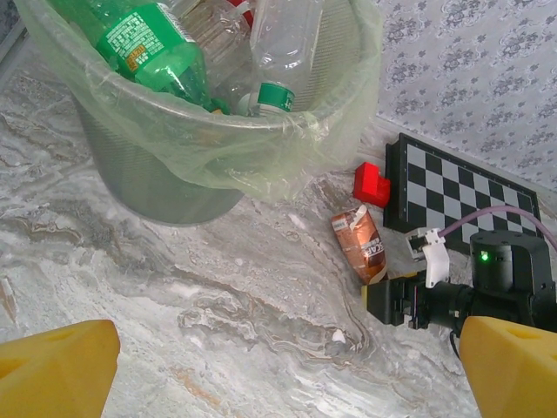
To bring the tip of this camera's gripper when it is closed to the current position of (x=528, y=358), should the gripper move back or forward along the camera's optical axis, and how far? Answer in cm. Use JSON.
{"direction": "back", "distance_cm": 2.5}

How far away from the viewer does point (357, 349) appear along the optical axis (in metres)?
0.494

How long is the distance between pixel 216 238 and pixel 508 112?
0.607 m

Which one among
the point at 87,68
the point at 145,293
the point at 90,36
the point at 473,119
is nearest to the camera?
the point at 87,68

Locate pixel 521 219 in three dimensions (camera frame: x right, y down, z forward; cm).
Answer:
(47.9, 2.1, 67.7)

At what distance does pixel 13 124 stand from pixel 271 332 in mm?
427

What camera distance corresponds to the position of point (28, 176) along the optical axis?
415 mm

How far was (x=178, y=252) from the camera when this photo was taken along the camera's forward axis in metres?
0.450

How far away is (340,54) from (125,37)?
18.8 cm

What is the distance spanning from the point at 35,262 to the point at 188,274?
0.566ft

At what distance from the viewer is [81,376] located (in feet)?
0.257

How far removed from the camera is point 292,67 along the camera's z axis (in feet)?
0.964

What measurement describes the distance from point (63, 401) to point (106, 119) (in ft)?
0.683

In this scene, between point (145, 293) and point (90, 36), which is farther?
point (145, 293)

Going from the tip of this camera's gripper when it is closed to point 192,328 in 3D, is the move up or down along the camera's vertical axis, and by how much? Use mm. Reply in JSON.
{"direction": "down", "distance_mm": 113}

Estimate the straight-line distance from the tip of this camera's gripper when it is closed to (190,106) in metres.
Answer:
0.157

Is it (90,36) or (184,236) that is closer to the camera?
(90,36)

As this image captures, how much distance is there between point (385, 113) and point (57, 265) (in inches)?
24.65

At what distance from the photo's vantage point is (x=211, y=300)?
1.456 feet

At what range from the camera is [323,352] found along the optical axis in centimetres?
47.3

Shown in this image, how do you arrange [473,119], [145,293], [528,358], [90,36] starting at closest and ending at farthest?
[528,358]
[90,36]
[145,293]
[473,119]

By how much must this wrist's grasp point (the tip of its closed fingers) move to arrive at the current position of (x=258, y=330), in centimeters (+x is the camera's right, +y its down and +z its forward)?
(-3.4, 12.5, 35.9)

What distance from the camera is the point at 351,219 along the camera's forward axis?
1.642 ft

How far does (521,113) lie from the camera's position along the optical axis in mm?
656

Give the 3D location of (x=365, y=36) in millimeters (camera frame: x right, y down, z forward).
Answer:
(70, -147, 288)

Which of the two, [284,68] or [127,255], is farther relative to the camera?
[127,255]

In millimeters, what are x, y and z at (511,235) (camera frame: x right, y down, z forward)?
(252, 29, 372)
